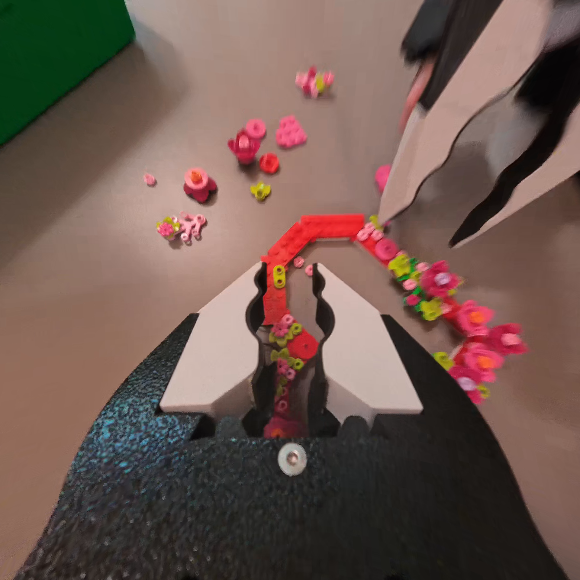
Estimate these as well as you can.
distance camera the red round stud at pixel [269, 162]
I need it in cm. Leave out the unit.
19.5

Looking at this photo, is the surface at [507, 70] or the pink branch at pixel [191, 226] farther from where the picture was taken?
pink branch at pixel [191, 226]

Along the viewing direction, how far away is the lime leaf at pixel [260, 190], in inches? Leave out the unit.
7.4

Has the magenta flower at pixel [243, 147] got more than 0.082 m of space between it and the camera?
yes

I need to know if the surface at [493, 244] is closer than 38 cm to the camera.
yes

